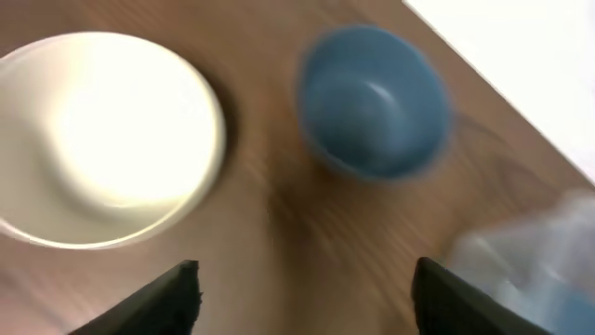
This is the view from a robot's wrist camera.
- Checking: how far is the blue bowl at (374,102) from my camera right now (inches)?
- Roughly 14.6 in.
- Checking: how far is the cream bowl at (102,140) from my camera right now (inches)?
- Roughly 11.0 in.
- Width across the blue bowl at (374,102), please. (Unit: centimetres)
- It measures about 16.2 cm.
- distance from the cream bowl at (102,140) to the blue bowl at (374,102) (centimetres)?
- Approximately 29.5 cm.
